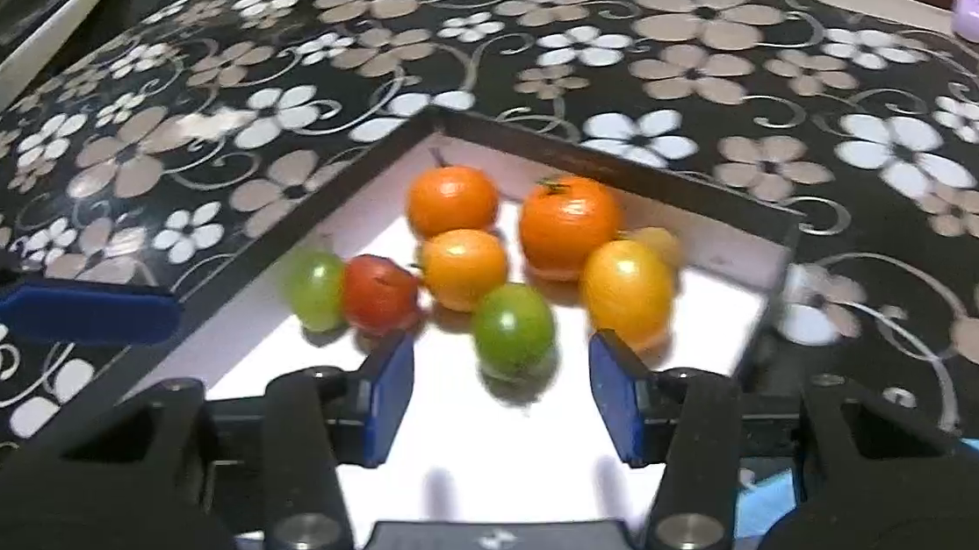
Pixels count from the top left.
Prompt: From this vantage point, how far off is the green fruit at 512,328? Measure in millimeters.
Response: 212

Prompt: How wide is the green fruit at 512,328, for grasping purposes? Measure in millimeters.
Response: 27

